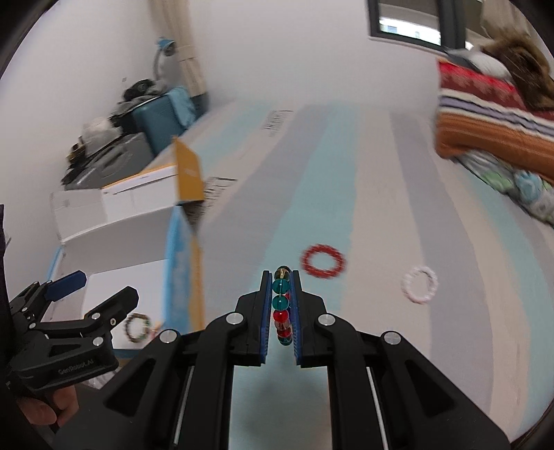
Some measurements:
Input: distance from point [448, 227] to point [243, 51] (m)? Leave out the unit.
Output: 1.229
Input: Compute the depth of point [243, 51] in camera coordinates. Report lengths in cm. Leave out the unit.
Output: 86.5
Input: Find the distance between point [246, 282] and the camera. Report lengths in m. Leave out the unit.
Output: 0.347
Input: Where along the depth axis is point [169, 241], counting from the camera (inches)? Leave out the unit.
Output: 10.4
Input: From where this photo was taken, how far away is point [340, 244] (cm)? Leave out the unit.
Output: 39.0
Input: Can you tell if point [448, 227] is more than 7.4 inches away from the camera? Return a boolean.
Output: True
